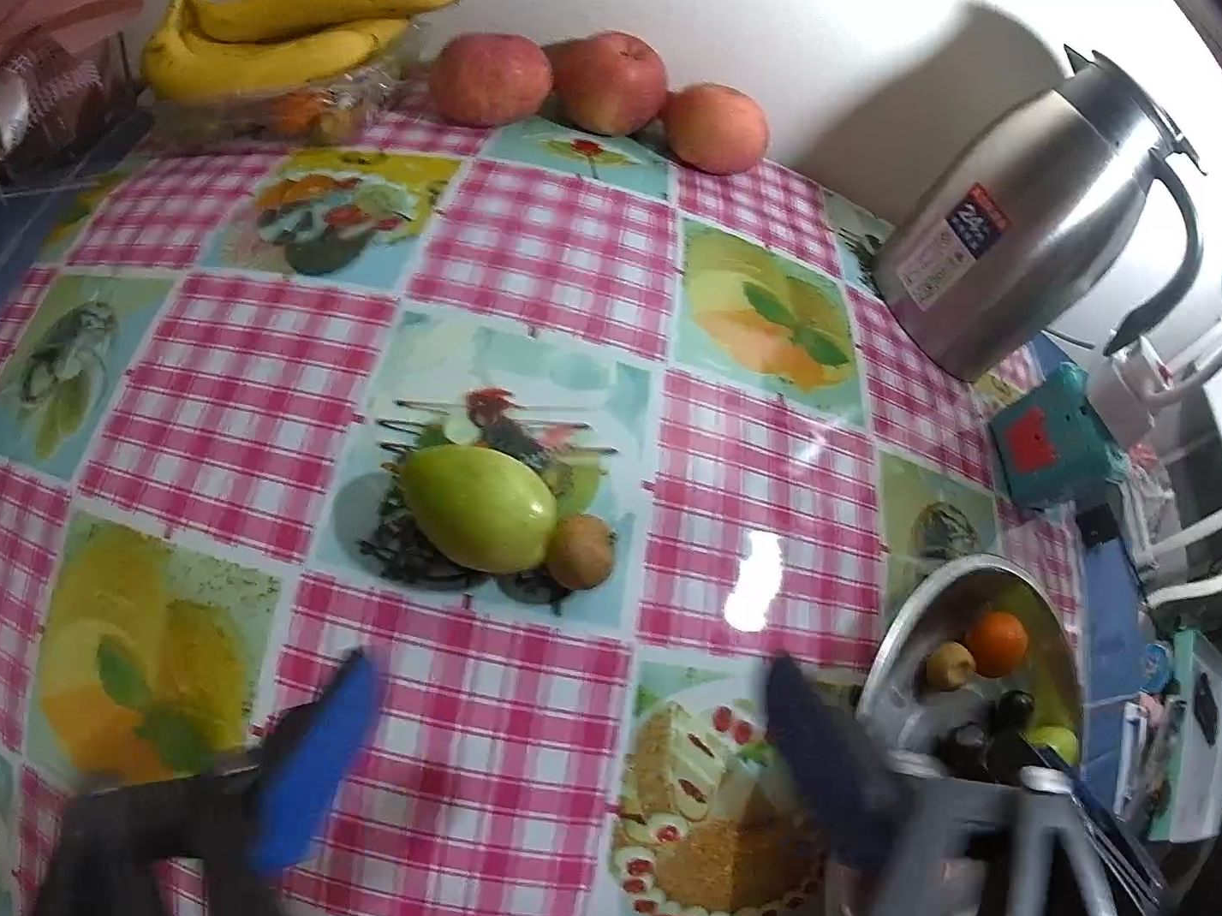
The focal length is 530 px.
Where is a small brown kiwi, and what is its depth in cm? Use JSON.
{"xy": [581, 551], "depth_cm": 17.2}
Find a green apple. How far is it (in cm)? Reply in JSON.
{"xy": [482, 508], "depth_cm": 15.9}
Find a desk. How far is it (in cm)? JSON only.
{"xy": [540, 247], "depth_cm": 24.0}
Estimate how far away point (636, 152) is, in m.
0.299
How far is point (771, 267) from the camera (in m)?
0.275
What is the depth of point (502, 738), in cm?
16.8
